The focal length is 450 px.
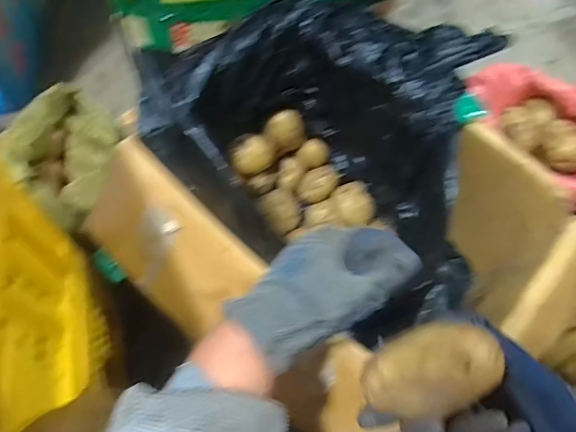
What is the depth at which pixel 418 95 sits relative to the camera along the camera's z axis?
551 millimetres

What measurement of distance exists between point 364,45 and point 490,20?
0.881m

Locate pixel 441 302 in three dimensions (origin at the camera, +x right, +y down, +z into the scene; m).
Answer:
(0.229, 0.129, 0.678)

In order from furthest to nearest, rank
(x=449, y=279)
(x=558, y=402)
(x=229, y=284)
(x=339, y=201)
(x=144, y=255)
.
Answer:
(x=339, y=201) → (x=449, y=279) → (x=144, y=255) → (x=229, y=284) → (x=558, y=402)

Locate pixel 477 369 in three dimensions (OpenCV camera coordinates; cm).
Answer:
(12.2, 9.9, 29.2)

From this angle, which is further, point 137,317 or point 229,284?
point 137,317

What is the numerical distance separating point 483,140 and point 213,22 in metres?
0.431

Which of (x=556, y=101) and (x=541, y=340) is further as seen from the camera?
(x=556, y=101)

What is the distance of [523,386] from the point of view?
1.009 feet

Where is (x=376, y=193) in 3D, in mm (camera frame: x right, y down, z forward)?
(154, -39, 788)

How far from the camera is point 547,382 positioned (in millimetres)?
312

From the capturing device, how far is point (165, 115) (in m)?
0.533

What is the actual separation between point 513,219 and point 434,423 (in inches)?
13.37

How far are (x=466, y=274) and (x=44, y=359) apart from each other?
0.600 metres

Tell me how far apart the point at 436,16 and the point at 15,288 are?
127.0 cm

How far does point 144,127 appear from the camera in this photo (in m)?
0.536

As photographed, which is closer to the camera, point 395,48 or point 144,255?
point 144,255

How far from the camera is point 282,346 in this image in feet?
0.908

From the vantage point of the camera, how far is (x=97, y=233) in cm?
56.7

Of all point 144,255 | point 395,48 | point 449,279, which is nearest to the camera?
point 144,255

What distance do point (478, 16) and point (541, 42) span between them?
0.185 metres

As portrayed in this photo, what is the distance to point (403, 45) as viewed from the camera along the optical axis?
0.588 metres

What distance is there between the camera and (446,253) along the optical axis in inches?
28.75
